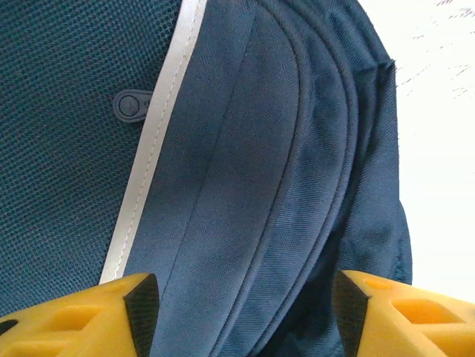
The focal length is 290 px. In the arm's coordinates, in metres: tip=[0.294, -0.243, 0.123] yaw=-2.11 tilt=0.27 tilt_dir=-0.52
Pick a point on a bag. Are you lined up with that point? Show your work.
Bag: at (269, 195)
Going straight down, the gripper lands at: (245, 243)
Offset right in the image: about 0.010 m
Offset up in the image: about 0.021 m
Image right, in the arm's axes = (cos(yaw), sin(yaw)) = (cos(-2.11), sin(-2.11)) = (-0.513, -0.858)
Image up, in the arm's axes = (-sin(yaw), cos(yaw)) = (0.858, -0.513)
Move = offset right * image right + offset up * image up = 0.010 * (-0.513, -0.858) + 0.021 * (0.858, -0.513) = (0.013, -0.019) m
Goal = tip + move = (0.294, -0.243) + (0.013, -0.019) = (0.307, -0.262) m
Distance to move = sqrt(0.013^2 + (-0.019)^2) = 0.023 m
Lined up (within 0.02 m)? 0.023 >= 0.02, so no
